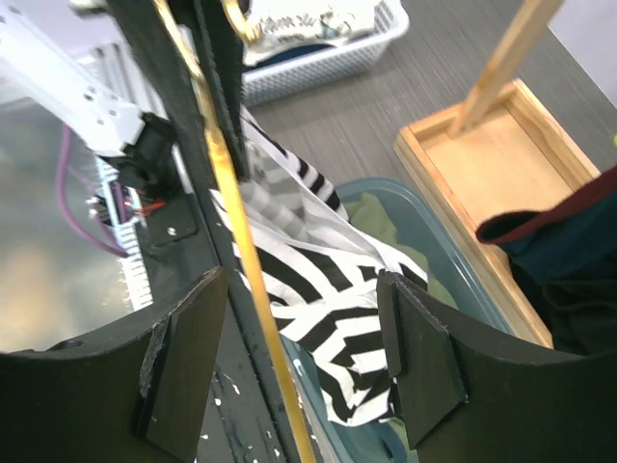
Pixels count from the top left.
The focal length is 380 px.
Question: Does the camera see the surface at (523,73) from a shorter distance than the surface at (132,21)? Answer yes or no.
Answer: no

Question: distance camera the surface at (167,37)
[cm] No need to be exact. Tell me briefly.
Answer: About 13 centimeters from the camera.

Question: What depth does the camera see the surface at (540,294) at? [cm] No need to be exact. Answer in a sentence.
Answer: It's about 47 centimeters away.

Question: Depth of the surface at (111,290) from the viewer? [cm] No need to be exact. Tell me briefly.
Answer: Looks like 54 centimeters.

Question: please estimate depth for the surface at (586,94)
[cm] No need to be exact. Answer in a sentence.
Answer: It's roughly 68 centimeters from the lens.

